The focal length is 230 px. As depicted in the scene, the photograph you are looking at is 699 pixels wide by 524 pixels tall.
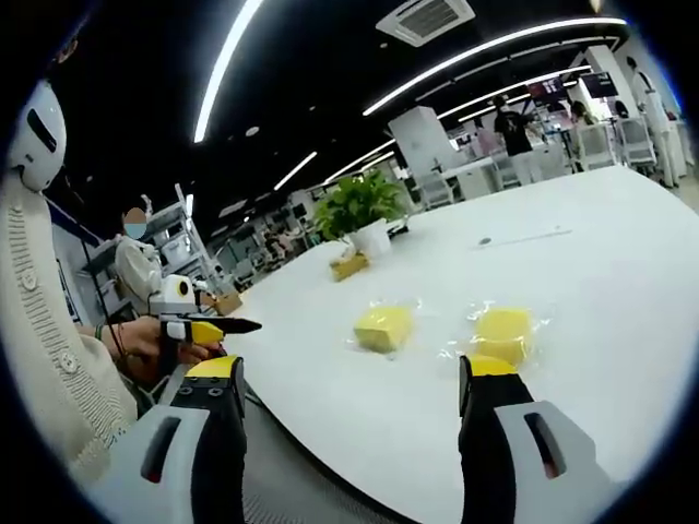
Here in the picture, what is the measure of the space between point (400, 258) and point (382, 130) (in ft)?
17.578

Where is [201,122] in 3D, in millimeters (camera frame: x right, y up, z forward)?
(-1728, 1570, 1904)

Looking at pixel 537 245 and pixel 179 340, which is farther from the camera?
pixel 537 245

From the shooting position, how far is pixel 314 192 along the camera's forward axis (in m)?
5.452

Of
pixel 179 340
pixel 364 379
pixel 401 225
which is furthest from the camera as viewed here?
pixel 401 225

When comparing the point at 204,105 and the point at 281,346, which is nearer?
the point at 281,346

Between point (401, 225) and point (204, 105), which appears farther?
point (204, 105)

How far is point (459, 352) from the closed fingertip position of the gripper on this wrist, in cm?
21.6

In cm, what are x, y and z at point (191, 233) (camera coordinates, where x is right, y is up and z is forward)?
(-165.8, 26.4, 197.8)

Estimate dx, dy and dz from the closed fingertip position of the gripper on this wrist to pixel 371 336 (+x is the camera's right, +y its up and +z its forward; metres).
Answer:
(0.024, -0.077, 0.245)

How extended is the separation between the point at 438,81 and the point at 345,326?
18.533ft

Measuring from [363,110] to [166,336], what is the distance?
4.911 meters

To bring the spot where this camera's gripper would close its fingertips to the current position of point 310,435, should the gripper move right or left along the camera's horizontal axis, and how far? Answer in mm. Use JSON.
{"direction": "left", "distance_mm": 66}

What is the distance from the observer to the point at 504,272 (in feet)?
1.251

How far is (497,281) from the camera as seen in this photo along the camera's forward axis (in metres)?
0.369

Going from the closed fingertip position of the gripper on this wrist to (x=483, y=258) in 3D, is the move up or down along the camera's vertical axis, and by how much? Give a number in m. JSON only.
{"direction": "up", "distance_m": 0.056}

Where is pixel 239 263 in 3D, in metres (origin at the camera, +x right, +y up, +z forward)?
(-2.737, -0.128, 5.215)

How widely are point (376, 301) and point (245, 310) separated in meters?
0.828

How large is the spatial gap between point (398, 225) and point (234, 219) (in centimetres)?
536.7

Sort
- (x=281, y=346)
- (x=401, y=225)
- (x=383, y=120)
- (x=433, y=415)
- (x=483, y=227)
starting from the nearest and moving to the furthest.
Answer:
(x=433, y=415), (x=281, y=346), (x=483, y=227), (x=401, y=225), (x=383, y=120)

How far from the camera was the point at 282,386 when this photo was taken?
14.82 inches

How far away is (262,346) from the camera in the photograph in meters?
0.584

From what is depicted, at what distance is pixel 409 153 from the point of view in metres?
4.942

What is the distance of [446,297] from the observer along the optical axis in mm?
419

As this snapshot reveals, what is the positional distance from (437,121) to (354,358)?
19.336 feet

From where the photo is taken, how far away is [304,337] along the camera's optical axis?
1.760 feet

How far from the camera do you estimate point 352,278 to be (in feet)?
2.599
